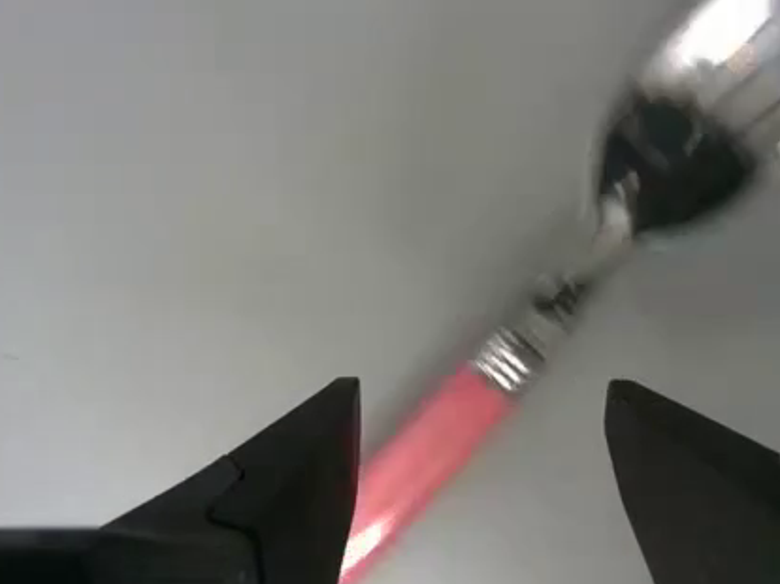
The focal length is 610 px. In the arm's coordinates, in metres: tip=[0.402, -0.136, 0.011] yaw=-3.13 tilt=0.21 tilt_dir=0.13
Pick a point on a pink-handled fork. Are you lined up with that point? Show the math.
Pink-handled fork: pixel (445, 432)
Going straight down, the gripper lands at: (492, 381)
Offset right in the picture ≈ -0.009 m
Offset up in the picture ≈ -0.012 m
Picture right, in the arm's axes = (cos(yaw), sin(yaw)) = (cos(-3.13), sin(-3.13)) = (-1.000, -0.012)
Picture up, in the arm's axes = (-sin(yaw), cos(yaw)) = (0.012, -1.000)
Move = offset right × picture right + offset up × picture up = -0.009 × (-1.000, -0.012) + (-0.012) × (0.012, -1.000) = (0.009, 0.012) m
New position = tip + move = (0.402, -0.136) + (0.009, 0.012) = (0.411, -0.124) m
Distance to move = √(0.009² + 0.012²) = 0.015 m
Lined up (within 0.02 m)? 0.015 < 0.02, so yes
